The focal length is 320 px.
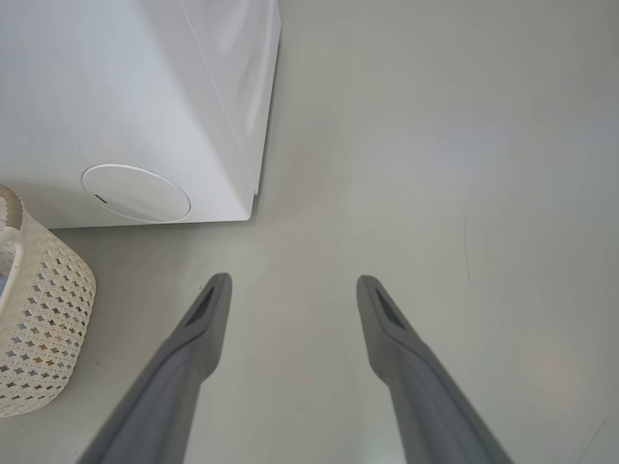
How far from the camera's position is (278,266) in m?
0.35

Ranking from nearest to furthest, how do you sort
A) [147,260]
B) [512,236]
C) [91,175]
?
1. [91,175]
2. [512,236]
3. [147,260]

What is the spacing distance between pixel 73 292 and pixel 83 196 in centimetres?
10.6

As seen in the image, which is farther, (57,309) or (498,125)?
(498,125)

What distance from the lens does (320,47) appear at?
0.55m

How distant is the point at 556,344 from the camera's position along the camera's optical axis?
11.12 inches

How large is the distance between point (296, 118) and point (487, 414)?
413 mm

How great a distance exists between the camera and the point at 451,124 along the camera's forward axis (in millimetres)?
422

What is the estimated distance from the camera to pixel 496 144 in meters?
0.40

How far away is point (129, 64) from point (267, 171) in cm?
24.3

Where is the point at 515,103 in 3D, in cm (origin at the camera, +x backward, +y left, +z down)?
(-42.5, -26.8, -16.8)

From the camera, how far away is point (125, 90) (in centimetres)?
21.0

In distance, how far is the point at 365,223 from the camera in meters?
0.37

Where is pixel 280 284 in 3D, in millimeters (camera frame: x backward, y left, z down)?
(-343, 32, 57)

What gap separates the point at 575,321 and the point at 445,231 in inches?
5.30

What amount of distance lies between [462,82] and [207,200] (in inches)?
15.39

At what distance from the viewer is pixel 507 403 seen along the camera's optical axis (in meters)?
0.27

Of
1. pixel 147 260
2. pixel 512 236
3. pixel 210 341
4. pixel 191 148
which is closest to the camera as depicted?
pixel 210 341

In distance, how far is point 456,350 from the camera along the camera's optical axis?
0.951ft

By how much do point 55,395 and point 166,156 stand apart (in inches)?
11.11

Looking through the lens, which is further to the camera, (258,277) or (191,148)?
(258,277)

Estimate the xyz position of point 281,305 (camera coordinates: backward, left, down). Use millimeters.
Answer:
(-331, 30, 78)

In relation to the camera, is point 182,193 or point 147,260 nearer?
point 182,193
